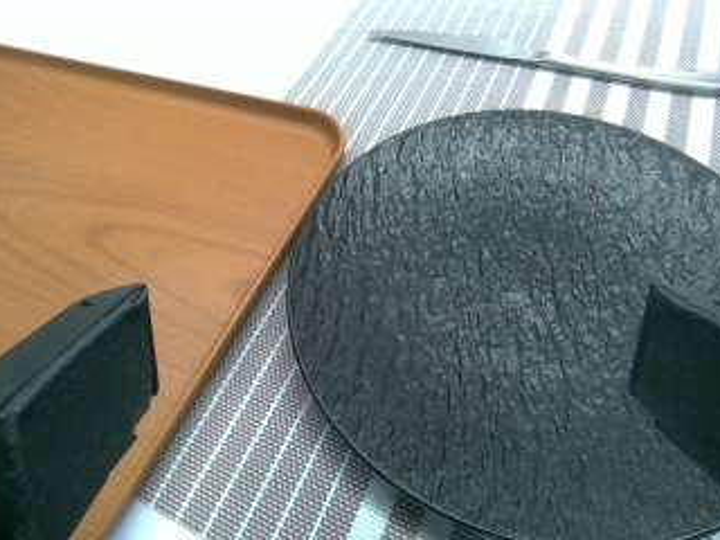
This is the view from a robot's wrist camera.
**Question:** The spot at (x=212, y=129) is less than 100 millimetres from camera, true? True or false?
**Answer:** False.

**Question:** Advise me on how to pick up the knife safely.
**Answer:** Grasp it by the handle, away from the blade.

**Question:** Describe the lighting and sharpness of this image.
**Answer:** Bright, overexposed at the top, slightly soft.

**Question:** I want to know how far the plate at (x=545, y=327) is from the camera. [mm] Just the number.
**Answer:** 211

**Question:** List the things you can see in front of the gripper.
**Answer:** A dark textured round plate, a wooden tray and a silver knife are in view, with a striped placemat on a white surface.

